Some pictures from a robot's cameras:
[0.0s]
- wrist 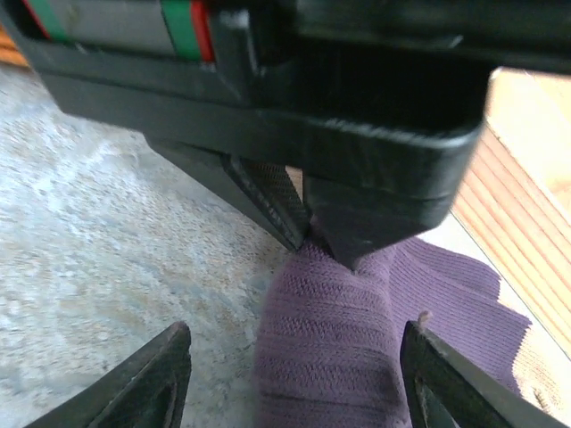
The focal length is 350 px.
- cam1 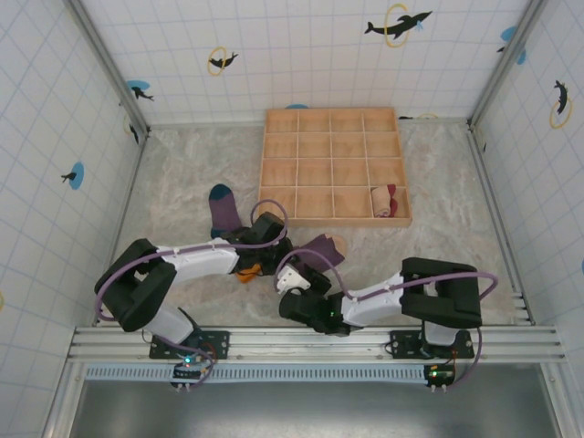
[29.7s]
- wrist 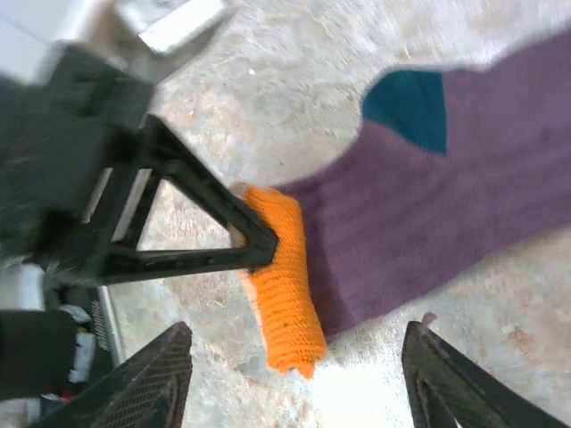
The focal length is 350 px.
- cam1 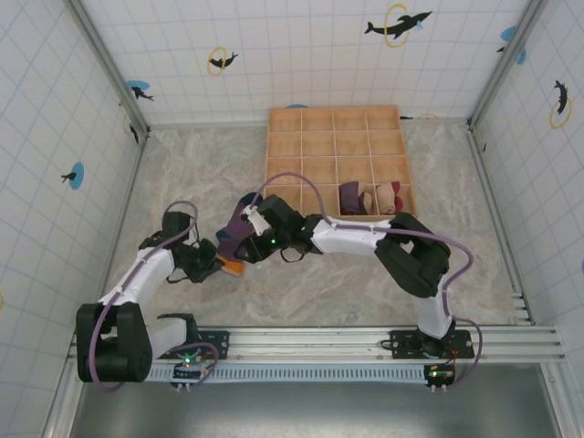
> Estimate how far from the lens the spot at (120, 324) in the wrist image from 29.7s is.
Estimated at 0.273 m.
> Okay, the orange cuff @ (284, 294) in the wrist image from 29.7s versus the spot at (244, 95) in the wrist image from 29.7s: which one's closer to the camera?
The orange cuff @ (284, 294) in the wrist image from 29.7s is closer.
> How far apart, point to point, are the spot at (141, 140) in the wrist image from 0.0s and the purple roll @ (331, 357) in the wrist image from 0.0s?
Around 0.102 m, point to point.
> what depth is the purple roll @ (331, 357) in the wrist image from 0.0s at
It's roughly 0.093 m from the lens.
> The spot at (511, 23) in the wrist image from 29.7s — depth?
Somewhere near 0.169 m.
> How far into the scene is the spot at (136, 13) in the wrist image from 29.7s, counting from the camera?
Close to 0.135 m.
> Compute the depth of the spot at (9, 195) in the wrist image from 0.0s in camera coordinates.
I'd say 0.103 m.
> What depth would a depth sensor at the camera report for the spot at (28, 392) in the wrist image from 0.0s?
I'd say 0.088 m.
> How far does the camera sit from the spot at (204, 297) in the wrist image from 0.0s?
About 0.120 m.
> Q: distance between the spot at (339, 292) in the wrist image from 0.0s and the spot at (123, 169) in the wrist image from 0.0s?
Straight line: 0.086 m.
